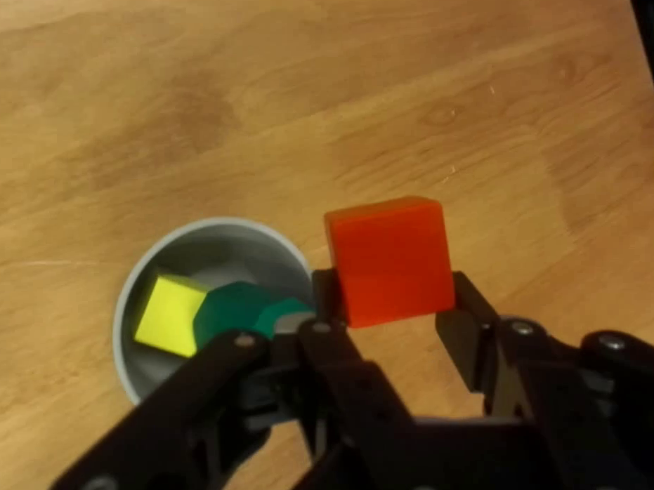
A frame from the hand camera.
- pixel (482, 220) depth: 14 inches
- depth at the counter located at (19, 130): 9 inches
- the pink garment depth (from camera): Not in frame
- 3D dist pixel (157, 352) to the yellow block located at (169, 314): 1 inch
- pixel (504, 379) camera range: 4 inches
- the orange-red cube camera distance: 6 inches
